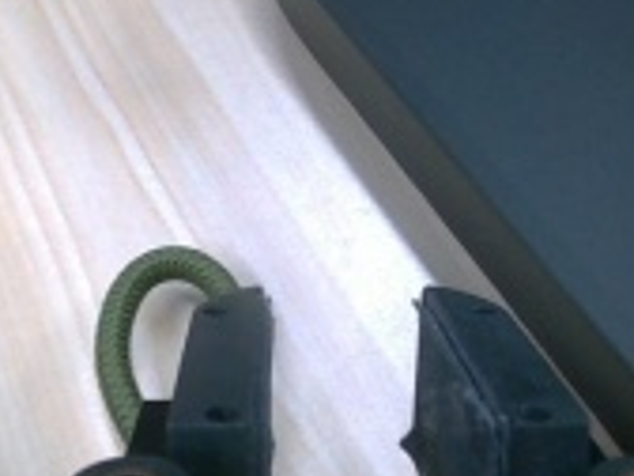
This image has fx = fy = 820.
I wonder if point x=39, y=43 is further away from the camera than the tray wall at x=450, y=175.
Yes.
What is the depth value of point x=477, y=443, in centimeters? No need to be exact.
Around 8 cm.
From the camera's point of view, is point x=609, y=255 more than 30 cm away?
No.
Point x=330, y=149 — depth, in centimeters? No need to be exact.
Around 19 cm.
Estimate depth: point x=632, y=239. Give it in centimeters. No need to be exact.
Around 17 cm.
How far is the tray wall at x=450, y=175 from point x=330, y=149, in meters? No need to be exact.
Around 0.03 m.
